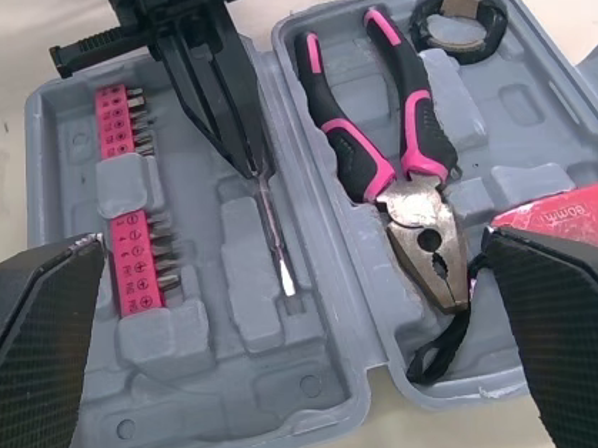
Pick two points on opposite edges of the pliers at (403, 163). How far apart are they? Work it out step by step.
True size ≈ 4.9 cm
Opposite edges: (343, 186), (453, 145)
Apparent size = √((453 − 343)² + (186 − 145)²) = 117 px
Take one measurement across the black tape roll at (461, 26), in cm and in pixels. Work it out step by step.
True size ≈ 4.4 cm
Opposite edges: (415, 12), (502, 40)
Apparent size = √((502 − 415)² + (40 − 12)²) = 91 px
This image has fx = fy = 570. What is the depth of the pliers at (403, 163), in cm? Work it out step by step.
Distance = focal length × true size ÷ apparent size = 570 × 4.9 ÷ 117 = 23.9 cm
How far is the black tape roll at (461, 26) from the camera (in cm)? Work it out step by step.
Distance = focal length × true size ÷ apparent size = 570 × 4.4 ÷ 91 = 27.6 cm
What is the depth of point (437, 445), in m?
0.20
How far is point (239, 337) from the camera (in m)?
0.22
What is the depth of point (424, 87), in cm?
25.2
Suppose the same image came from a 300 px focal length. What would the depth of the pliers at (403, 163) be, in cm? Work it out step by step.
Distance = focal length × true size ÷ apparent size = 300 × 4.9 ÷ 117 = 12.6 cm
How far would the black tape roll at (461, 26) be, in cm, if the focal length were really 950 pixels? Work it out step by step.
Distance = focal length × true size ÷ apparent size = 950 × 4.4 ÷ 91 = 45.9 cm
